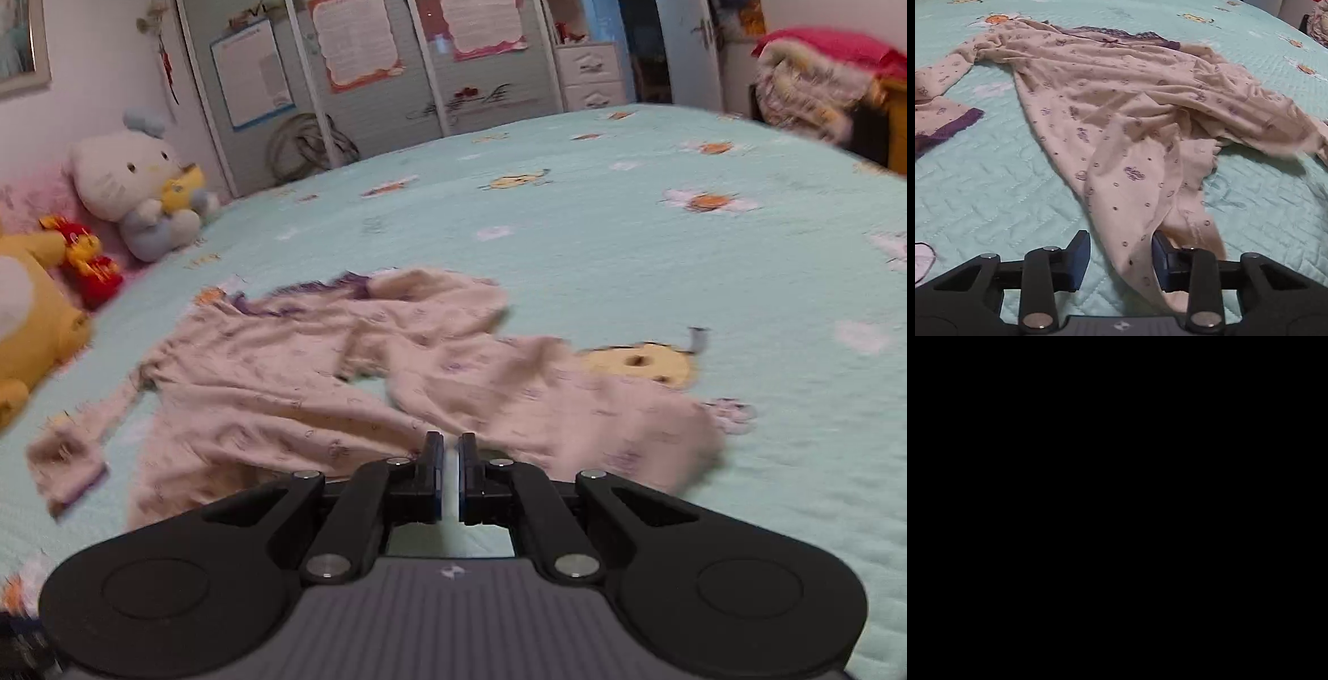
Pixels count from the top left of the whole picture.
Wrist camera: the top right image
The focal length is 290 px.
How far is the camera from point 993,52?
1.185 feet

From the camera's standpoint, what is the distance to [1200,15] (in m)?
0.84

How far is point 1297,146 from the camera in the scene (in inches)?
10.58

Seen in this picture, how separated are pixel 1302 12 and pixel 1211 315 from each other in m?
3.17

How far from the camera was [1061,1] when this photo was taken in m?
0.71

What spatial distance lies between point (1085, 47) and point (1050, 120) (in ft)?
0.67

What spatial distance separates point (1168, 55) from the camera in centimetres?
41.9

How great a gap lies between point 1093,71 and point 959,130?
174 mm

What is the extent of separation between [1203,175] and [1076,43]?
1.056ft

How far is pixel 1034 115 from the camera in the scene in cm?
27.1

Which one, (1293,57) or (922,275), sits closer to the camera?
(922,275)

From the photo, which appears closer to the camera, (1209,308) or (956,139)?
(1209,308)

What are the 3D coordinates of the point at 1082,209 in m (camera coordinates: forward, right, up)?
(0.208, -0.028, -0.030)

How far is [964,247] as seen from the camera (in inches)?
6.56

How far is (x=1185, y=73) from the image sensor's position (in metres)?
0.37

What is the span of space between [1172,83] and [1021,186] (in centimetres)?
21.3

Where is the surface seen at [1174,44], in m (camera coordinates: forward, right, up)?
(0.457, 0.092, 0.214)

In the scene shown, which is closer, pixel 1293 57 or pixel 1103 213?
pixel 1103 213

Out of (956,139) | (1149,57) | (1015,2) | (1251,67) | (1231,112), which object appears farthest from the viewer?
(1015,2)

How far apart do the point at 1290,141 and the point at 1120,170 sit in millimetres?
195

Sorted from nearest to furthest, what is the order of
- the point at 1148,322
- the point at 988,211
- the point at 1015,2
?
the point at 1148,322
the point at 988,211
the point at 1015,2

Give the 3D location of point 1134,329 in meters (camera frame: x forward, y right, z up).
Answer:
(0.059, 0.003, -0.037)

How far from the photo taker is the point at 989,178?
21.4cm
